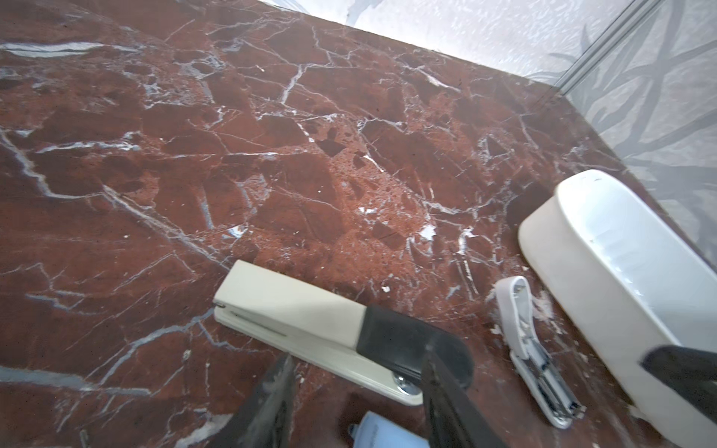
Swinging the camera left or right: which one points it more away from the white tub near column 601, row 262?
a) left b) right
Answer: a
If a pan meant to centre the white tub near column 601, row 262 went the right way but far too far, which edge of the view would the white tub near column 601, row 262 drift toward, left or right?
a) right b) left
Answer: b
